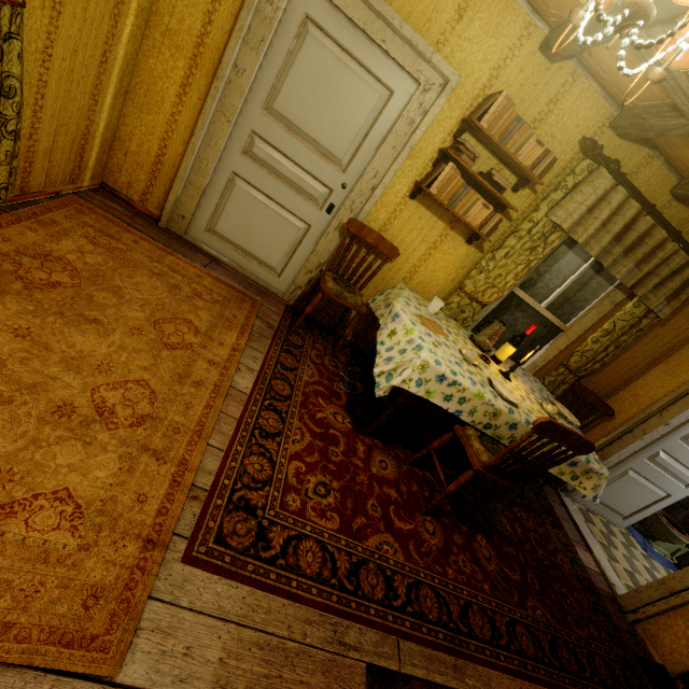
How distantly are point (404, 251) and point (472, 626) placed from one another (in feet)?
9.29

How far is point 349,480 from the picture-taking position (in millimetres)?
2238

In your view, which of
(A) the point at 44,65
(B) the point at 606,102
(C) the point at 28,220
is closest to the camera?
(A) the point at 44,65

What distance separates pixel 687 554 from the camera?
4.83m

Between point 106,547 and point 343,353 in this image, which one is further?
point 343,353

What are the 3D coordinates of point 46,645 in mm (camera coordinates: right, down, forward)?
(-883, 892, 1021)

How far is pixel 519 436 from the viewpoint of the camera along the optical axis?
253 cm

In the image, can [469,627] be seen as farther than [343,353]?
No

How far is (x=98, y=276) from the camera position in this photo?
2238 mm

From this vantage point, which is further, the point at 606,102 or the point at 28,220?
the point at 606,102

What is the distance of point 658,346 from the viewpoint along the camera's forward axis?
3.75 meters

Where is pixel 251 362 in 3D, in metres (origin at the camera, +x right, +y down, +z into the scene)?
(-0.69, 0.13, 2.54)

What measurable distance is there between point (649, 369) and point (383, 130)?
3.90 m

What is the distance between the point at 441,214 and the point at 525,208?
74cm

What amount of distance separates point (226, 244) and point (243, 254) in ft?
0.59

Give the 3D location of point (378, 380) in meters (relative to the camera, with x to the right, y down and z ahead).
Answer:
(0.23, 0.25, 2.36)

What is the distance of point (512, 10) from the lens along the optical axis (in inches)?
94.7

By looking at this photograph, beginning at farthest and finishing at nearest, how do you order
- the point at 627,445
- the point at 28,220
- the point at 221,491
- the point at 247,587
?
the point at 627,445
the point at 28,220
the point at 221,491
the point at 247,587

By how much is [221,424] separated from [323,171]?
2274mm

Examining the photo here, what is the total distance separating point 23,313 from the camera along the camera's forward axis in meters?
1.74

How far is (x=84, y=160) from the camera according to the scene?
269 cm

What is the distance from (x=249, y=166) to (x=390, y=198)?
1.26 metres

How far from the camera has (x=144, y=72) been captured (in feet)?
8.64
